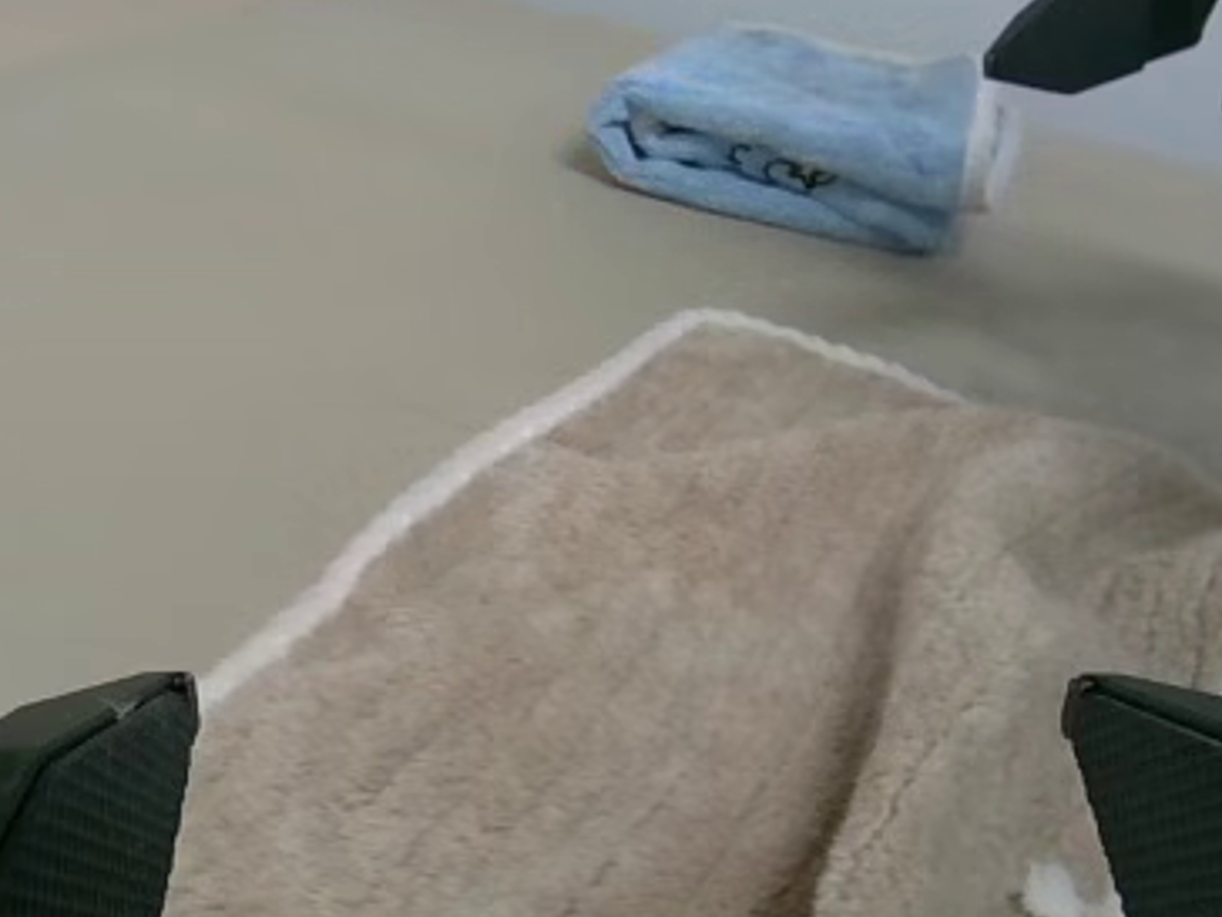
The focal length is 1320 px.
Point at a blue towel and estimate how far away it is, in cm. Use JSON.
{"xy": [797, 132], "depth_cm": 50.4}
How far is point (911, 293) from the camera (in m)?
0.470
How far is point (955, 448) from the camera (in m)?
0.316
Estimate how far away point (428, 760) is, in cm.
22.9
